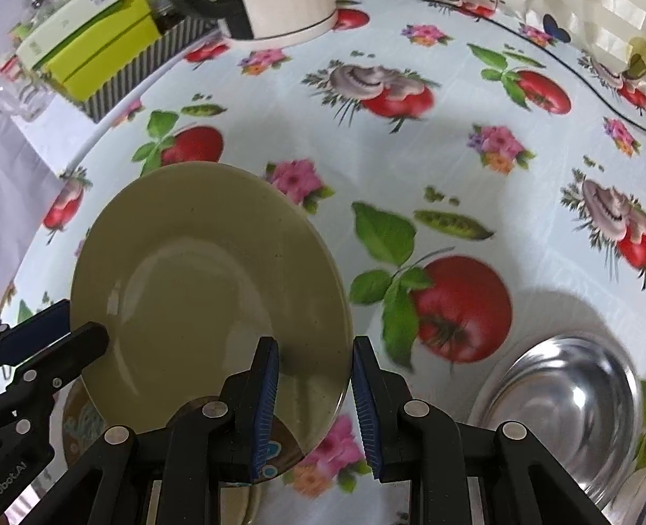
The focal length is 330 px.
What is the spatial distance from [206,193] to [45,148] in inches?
16.47

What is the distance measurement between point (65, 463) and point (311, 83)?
40.7cm

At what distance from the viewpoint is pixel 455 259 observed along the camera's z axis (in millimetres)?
197

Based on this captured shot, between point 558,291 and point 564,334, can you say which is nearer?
point 564,334

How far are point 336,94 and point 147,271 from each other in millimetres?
215

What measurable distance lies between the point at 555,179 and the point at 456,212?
0.101 meters

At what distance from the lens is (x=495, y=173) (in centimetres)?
21.5

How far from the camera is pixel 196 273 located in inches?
5.48

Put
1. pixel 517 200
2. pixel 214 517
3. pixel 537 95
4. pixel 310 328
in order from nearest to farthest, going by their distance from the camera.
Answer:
pixel 214 517, pixel 310 328, pixel 517 200, pixel 537 95

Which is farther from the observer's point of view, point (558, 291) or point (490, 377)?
point (558, 291)

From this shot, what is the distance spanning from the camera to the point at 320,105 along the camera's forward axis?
257 millimetres

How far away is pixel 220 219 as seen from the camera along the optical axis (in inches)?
5.33

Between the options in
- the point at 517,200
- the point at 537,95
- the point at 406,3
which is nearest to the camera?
the point at 517,200

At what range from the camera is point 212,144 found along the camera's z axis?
0.258 meters

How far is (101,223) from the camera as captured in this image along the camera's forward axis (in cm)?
13.7

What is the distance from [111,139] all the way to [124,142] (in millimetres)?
25

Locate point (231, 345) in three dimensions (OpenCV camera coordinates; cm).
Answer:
(-3.8, 3.5, 13.2)

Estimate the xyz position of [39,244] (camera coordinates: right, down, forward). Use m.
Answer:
(-0.305, -0.019, 0.255)

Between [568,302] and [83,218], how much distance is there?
413 mm

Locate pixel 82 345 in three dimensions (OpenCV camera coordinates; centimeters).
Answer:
(-11.5, 4.0, 12.3)

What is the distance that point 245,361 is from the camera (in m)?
0.130

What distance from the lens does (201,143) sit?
0.260 meters

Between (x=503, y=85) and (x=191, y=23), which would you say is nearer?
(x=503, y=85)
